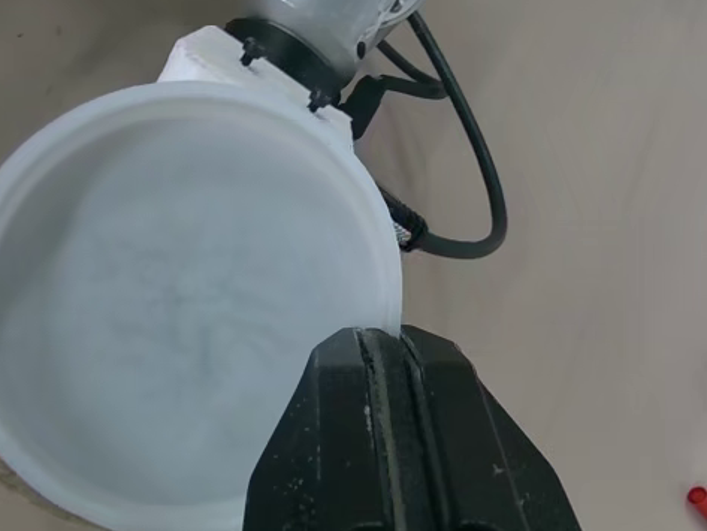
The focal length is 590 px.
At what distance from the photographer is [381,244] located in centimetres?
10.5

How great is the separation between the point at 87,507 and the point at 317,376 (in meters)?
0.044

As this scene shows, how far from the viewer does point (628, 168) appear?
0.396m

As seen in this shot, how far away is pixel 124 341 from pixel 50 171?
0.108 feet

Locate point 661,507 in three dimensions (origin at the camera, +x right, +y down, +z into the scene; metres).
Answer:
(0.193, 0.152, 0.366)

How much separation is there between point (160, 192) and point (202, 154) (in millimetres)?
10

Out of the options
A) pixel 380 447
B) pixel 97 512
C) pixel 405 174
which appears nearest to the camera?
pixel 380 447

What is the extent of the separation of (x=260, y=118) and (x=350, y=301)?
35 mm

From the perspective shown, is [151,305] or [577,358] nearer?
[151,305]

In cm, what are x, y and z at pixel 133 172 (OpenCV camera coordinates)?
(-3.8, -1.6, 9.9)

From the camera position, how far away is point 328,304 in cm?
10.9

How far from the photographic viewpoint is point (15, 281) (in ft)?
0.301

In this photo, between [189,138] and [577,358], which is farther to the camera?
[577,358]

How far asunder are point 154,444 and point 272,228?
4.4cm

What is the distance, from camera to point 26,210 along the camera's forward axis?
0.089m

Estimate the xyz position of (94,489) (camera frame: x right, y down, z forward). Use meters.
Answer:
(-0.040, 0.035, 0.088)

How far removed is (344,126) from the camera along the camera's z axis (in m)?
0.199

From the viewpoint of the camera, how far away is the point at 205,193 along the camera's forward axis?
0.348 ft

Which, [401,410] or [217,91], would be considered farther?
[217,91]

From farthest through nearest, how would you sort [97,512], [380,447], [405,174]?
[405,174], [97,512], [380,447]

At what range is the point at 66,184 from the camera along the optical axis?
9.3 centimetres

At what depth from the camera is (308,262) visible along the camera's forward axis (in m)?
0.110
